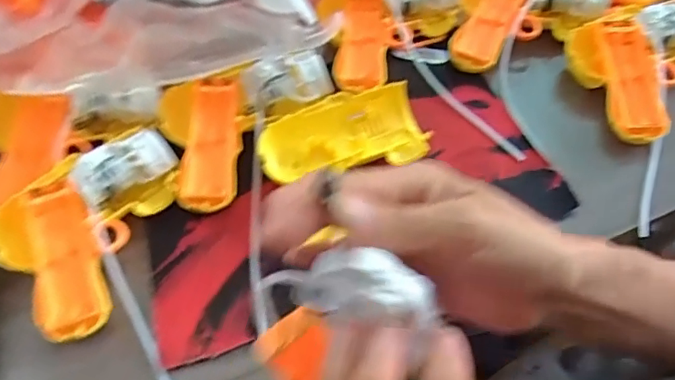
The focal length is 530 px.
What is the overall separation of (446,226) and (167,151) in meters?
0.271

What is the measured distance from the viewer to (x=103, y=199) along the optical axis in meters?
0.412

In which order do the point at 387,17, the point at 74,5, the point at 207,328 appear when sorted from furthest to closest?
1. the point at 387,17
2. the point at 74,5
3. the point at 207,328

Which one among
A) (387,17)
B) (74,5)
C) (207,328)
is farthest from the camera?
(387,17)

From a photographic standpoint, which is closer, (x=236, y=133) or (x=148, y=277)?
(x=148, y=277)

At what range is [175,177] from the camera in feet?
1.406

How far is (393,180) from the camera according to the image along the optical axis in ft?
0.761

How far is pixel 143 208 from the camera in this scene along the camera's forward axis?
1.369ft

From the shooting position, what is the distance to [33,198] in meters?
0.405

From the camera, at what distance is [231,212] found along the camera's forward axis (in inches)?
16.85

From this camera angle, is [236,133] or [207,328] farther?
[236,133]

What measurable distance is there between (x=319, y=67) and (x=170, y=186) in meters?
0.153

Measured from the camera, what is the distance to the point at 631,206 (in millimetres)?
399

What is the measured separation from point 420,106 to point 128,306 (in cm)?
27.9

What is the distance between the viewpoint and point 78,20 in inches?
17.19

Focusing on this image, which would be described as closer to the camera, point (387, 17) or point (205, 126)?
point (205, 126)

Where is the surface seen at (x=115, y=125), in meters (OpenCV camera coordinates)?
(-0.188, -0.055, 0.467)

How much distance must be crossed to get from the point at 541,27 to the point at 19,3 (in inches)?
17.71

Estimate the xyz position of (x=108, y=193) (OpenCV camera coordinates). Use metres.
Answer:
(-0.171, 0.002, 0.412)

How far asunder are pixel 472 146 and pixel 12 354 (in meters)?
0.372

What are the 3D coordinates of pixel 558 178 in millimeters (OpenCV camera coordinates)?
(175, -9, 411)

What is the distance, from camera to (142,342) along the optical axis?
0.377 metres
